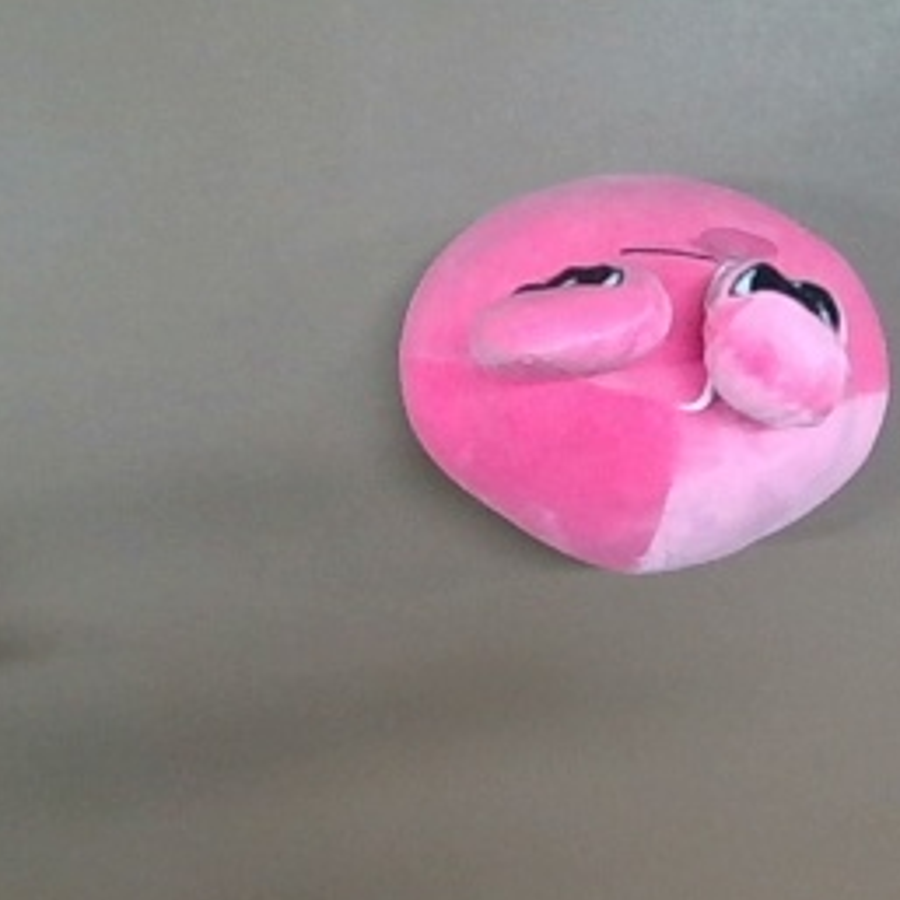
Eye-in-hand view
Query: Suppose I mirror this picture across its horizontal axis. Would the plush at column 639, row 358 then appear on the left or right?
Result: right
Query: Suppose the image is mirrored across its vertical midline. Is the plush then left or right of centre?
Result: left
